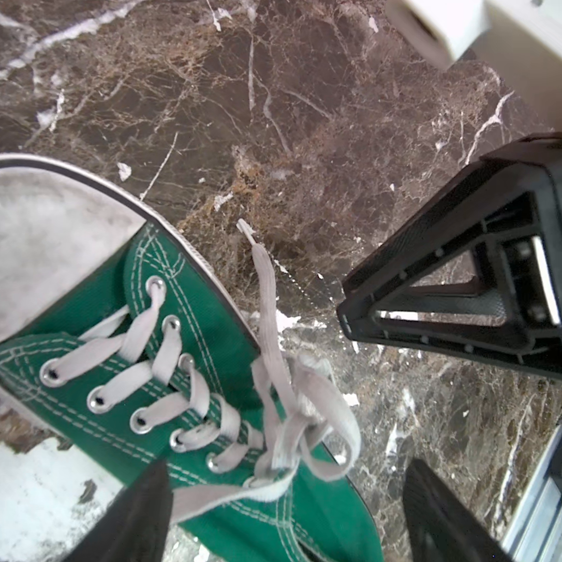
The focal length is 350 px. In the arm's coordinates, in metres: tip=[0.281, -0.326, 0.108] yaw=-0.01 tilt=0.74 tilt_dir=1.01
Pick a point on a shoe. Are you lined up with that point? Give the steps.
Shoe: at (86, 311)
Spot straight below the gripper: (223, 433)
Error right in the image: about -0.052 m
Error up in the image: about 0.045 m
Image right, in the arm's axes = (cos(yaw), sin(yaw)) = (cos(-0.01), sin(-0.01)) = (1.000, -0.010)
Image up, in the arm's axes = (-sin(yaw), cos(yaw)) = (0.010, 1.000)
Move = error right * image right + error up * image up = -0.052 * (1.000, -0.010) + 0.045 * (0.010, 1.000) = (-0.052, 0.046) m
Target = tip + move = (0.281, -0.326) + (-0.052, 0.046) = (0.229, -0.280) m
Distance to move = sqrt((-0.052)^2 + 0.046^2) = 0.069 m
Lined up (within 0.02 m)? 0.069 >= 0.02, so no
